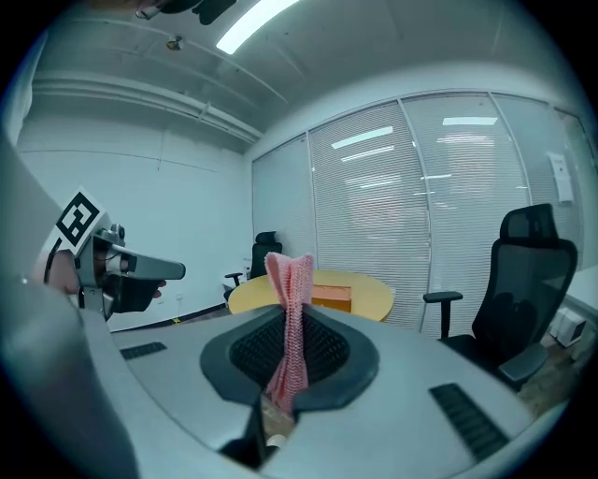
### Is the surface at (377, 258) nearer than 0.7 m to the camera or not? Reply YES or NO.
NO

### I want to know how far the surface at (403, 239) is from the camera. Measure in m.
Close to 1.06 m.

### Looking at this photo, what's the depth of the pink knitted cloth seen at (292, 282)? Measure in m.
Estimated at 0.09 m.

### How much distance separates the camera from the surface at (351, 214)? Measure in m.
Somewhere near 1.33 m.

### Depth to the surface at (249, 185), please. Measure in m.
About 2.25 m.

